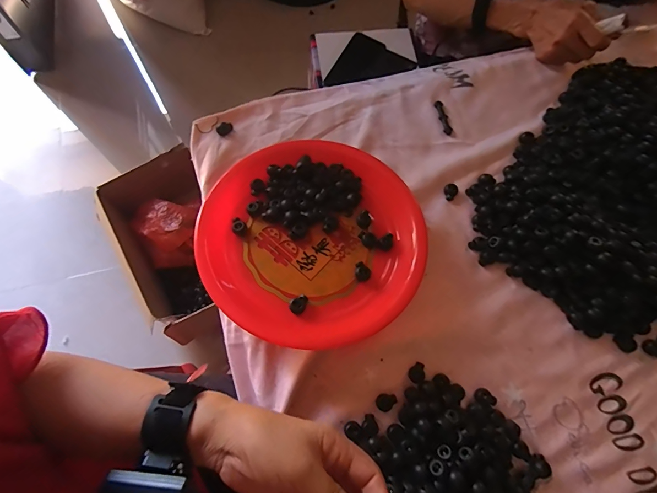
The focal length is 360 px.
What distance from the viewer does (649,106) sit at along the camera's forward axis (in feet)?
1.665

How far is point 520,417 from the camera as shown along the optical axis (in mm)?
407

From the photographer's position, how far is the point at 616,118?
0.501 metres

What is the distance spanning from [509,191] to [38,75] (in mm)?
1311

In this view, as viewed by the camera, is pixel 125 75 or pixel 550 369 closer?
pixel 550 369

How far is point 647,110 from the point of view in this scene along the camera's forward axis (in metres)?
0.502

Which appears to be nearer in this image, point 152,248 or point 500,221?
point 500,221

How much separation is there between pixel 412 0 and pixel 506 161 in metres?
0.398

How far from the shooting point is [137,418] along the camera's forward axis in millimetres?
278

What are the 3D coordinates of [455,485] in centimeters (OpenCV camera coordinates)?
(12.4, 23.4, 36.0)

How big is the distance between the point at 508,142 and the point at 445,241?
0.588 feet

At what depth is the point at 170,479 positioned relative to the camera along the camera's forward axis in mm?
264

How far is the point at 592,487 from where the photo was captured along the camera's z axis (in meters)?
0.389

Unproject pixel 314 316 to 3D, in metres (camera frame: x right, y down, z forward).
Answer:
(-0.015, 0.076, 0.388)

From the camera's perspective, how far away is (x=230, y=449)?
26.6 centimetres

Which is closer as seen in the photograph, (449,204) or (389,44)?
(449,204)

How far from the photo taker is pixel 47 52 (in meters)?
1.046

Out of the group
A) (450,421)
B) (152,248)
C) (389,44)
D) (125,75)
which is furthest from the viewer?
(125,75)

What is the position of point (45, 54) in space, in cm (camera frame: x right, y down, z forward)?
(-85.4, -57.9, 104.1)

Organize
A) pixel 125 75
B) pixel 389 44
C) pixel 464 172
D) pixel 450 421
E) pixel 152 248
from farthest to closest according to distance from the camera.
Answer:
pixel 125 75 > pixel 152 248 > pixel 389 44 > pixel 464 172 > pixel 450 421

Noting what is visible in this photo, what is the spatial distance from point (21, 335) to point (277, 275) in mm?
231

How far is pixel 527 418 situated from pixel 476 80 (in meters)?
0.461

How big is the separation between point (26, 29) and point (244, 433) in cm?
132.5
